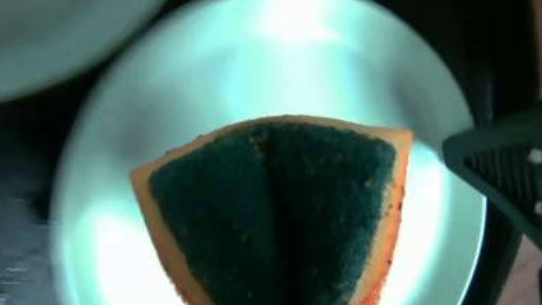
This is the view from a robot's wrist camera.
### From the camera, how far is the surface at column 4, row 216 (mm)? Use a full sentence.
The depth of the surface at column 4, row 216 is 160 mm.

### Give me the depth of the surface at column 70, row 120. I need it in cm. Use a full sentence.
Measured from the camera, the surface at column 70, row 120 is 16.7 cm away.

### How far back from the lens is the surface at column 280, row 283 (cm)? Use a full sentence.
Looking through the camera, the surface at column 280, row 283 is about 7.0 cm away.

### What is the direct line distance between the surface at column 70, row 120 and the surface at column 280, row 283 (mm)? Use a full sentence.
The distance from the surface at column 70, row 120 to the surface at column 280, row 283 is 127 mm.

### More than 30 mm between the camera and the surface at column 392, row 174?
yep

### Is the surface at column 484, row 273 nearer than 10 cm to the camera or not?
nope

